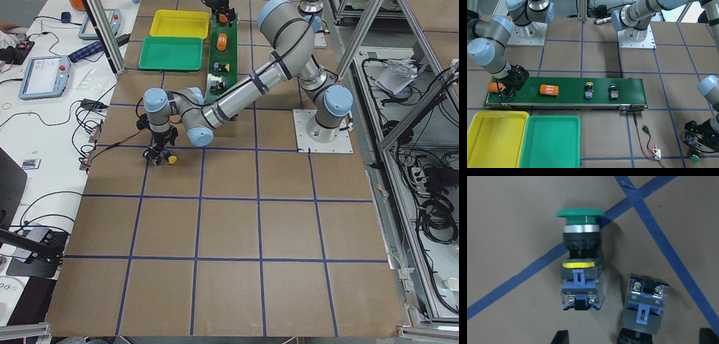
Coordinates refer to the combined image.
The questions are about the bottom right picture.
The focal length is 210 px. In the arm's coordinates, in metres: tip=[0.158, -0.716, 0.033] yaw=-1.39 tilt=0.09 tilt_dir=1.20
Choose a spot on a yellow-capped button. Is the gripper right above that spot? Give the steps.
Yellow-capped button: pixel (640, 326)
Spot straight below the gripper: (632, 332)
Offset right in the image ~ 0.007 m
Offset up in the image ~ 0.006 m
Image right, in the arm's axes = (cos(yaw), sin(yaw)) = (cos(-1.39), sin(-1.39)) = (0.180, -0.984)
Image up, in the arm's axes = (-sin(yaw), cos(yaw)) = (0.984, 0.180)
Move = offset right * image right + offset up * image up = 0.007 * (0.180, -0.984) + 0.006 * (0.984, 0.180) = (0.007, -0.006) m
Goal = tip + move = (0.158, -0.716) + (0.007, -0.006) = (0.165, -0.722) m
Length of the move = sqrt(0.007**2 + (-0.006)**2) = 0.009 m
Lined up (within 0.02 m)? 0.009 < 0.02, so yes
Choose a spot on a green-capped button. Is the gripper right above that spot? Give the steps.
Green-capped button: pixel (581, 265)
Spot straight below the gripper: (632, 332)
Offset right in the image ~ -0.036 m
Offset up in the image ~ 0.052 m
Image right, in the arm's axes = (cos(yaw), sin(yaw)) = (cos(-1.39), sin(-1.39)) = (0.180, -0.984)
Image up, in the arm's axes = (-sin(yaw), cos(yaw)) = (0.984, 0.180)
Move = offset right * image right + offset up * image up = -0.036 * (0.180, -0.984) + 0.052 * (0.984, 0.180) = (0.045, 0.045) m
Goal = tip + move = (0.158, -0.716) + (0.045, 0.045) = (0.203, -0.671) m
Length of the move = sqrt(0.045**2 + 0.045**2) = 0.064 m
Lined up (within 0.02 m)? 0.064 >= 0.02, so no
